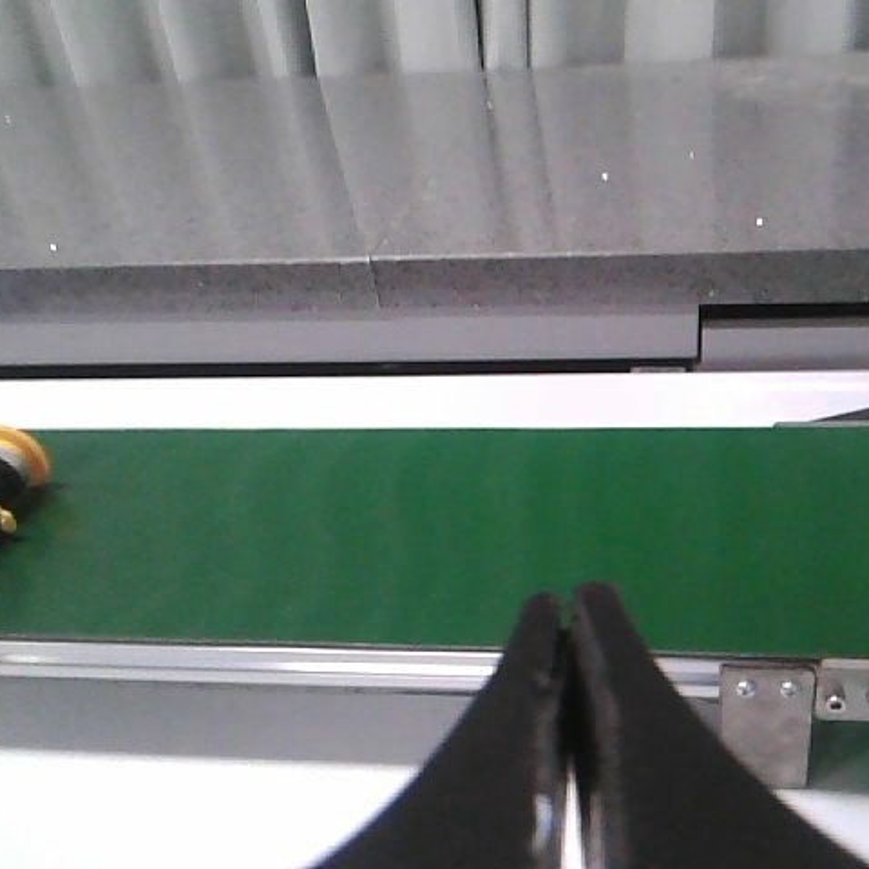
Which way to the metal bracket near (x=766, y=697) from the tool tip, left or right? right
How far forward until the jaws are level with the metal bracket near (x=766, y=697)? 17.4 cm
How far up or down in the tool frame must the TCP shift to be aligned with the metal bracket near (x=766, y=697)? 14.2 cm down
